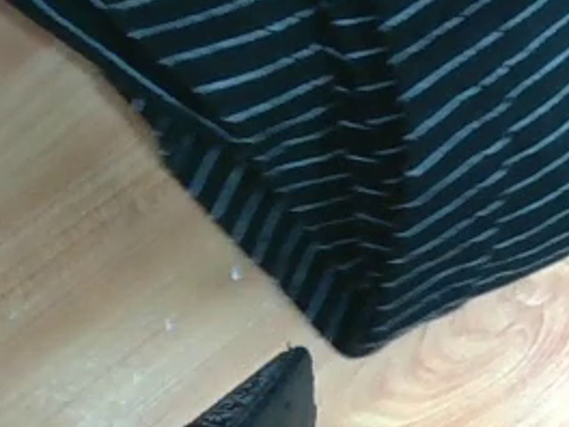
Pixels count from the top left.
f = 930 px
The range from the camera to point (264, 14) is 15.0 centimeters.
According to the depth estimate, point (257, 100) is 15.6 centimeters from the camera.
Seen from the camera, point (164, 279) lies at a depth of 16.9 centimeters.
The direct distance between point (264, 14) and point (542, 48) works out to 4.8 centimeters.
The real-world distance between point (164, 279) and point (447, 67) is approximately 6.1 centimeters.
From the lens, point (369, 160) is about 16.1 centimeters away.
